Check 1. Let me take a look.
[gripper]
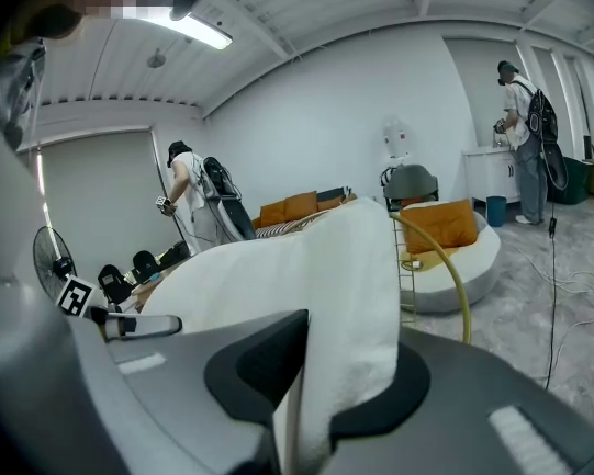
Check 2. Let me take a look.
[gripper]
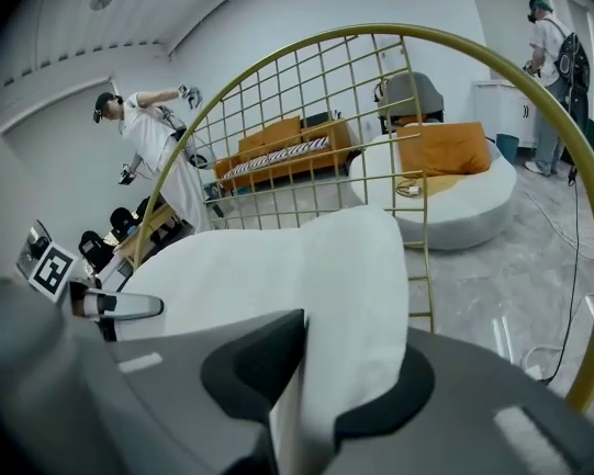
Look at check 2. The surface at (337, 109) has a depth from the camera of 5 ft.
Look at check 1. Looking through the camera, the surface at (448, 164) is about 5 ft away.
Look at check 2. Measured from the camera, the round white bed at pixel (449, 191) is 2 ft away.
